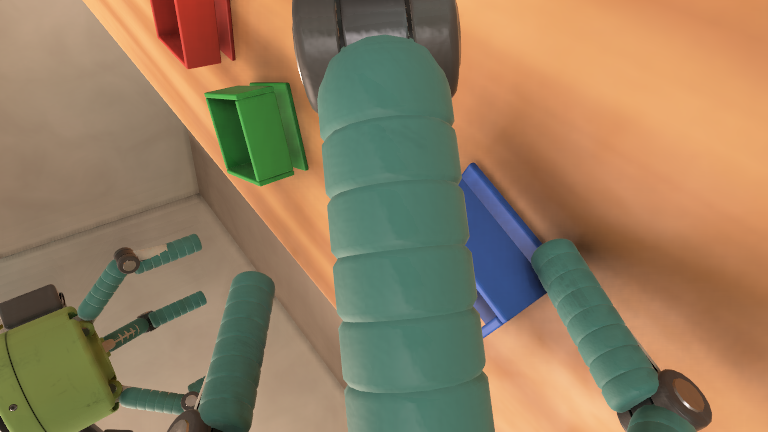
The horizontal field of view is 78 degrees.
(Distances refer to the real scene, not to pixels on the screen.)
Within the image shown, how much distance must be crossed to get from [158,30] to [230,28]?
57mm

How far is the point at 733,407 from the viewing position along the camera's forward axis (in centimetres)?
12.4

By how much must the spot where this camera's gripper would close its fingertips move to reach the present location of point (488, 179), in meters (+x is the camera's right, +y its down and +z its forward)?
(0.032, -0.007, 0.031)

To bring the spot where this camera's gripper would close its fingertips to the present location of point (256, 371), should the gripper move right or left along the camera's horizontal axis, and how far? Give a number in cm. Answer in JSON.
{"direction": "left", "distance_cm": 3.9}

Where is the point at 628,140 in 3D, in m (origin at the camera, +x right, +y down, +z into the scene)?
(0.063, -0.019, 0.121)

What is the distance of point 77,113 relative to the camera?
286.7cm

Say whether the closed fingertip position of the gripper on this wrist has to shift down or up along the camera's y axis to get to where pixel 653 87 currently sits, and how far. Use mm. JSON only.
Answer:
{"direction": "up", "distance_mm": 25}

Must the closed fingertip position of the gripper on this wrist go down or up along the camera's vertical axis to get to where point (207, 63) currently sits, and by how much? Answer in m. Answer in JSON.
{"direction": "up", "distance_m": 0.088}

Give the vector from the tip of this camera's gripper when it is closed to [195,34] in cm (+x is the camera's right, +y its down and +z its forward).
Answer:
(-11.4, -10.0, 14.3)

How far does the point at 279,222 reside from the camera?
0.34 m

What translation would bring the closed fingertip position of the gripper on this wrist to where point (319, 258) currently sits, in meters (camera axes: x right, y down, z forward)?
(-0.046, 0.033, 0.176)

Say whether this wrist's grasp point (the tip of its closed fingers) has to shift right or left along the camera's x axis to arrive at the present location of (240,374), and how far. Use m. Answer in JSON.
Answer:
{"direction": "left", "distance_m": 0.042}

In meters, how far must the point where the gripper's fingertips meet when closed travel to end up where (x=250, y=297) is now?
0.05

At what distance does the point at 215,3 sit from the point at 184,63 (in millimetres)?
41

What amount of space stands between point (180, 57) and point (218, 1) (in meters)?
0.04

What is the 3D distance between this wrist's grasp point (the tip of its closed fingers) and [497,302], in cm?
4.2

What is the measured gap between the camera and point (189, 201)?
3699 mm

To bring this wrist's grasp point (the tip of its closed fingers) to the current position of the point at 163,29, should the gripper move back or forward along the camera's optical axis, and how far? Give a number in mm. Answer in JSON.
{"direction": "forward", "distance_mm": 175}

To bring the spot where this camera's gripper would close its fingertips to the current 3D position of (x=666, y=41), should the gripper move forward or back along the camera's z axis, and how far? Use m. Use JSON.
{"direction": "back", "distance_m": 0.026}

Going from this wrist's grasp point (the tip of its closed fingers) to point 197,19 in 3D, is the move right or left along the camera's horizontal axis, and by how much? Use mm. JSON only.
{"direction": "left", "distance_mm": 111}
